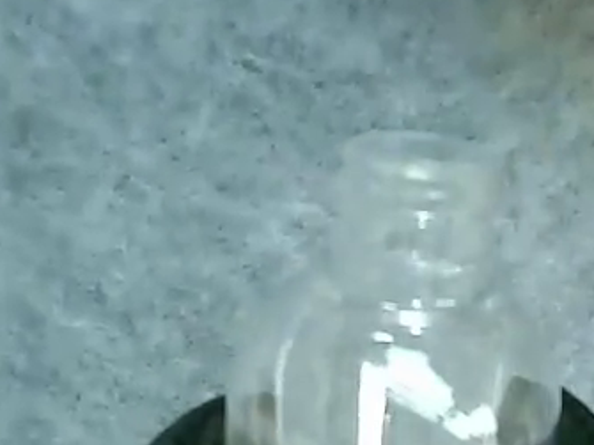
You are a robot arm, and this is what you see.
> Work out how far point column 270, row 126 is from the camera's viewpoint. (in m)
I'd estimate 0.147 meters.
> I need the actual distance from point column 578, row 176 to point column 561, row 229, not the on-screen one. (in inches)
It comes to 0.4 inches.
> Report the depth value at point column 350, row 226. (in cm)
It's 14.0 centimeters away.
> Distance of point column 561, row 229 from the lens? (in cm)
Looks like 14.2 centimeters.
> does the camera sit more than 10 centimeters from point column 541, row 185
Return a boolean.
True
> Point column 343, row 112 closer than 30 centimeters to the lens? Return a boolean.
True
